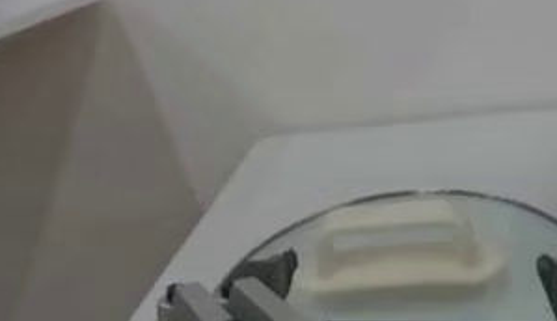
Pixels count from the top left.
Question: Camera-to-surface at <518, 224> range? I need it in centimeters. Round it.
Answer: 47

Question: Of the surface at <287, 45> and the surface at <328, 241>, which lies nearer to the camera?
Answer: surface at <328, 241>

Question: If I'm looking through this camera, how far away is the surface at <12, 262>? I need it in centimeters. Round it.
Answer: 99

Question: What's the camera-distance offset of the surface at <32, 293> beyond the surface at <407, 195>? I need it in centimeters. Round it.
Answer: 45

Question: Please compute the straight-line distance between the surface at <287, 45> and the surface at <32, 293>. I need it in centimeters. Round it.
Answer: 57

